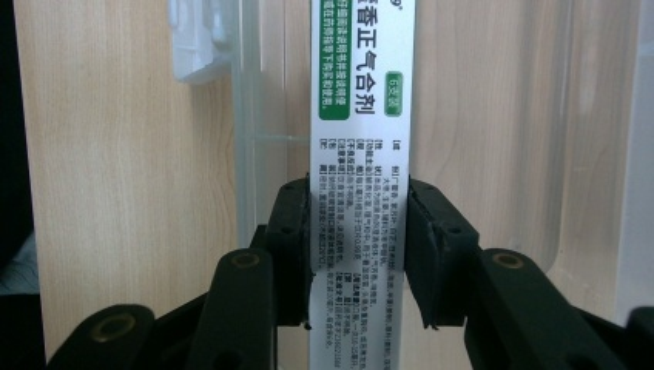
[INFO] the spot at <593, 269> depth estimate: 22.0 centimetres.
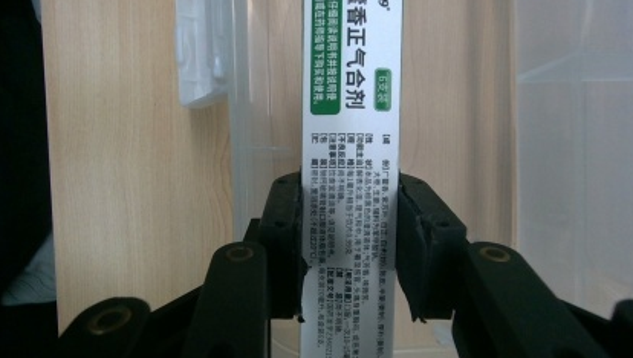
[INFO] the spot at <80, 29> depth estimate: 23.0 centimetres.
